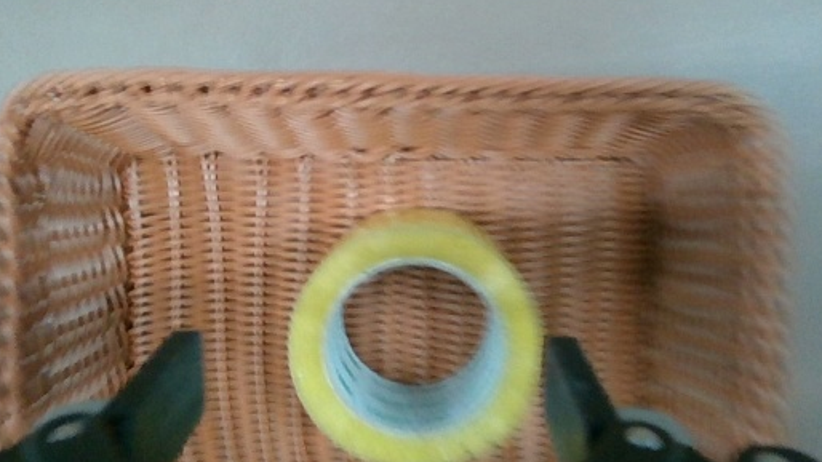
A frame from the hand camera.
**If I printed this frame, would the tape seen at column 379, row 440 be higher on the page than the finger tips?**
Nope

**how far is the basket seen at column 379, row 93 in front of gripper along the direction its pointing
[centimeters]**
Around 11.2 centimeters

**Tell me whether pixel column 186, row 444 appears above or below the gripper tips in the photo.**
Below

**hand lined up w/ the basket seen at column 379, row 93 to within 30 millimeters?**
Nope

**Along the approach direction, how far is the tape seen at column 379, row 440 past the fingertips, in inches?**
Around 4.3 inches

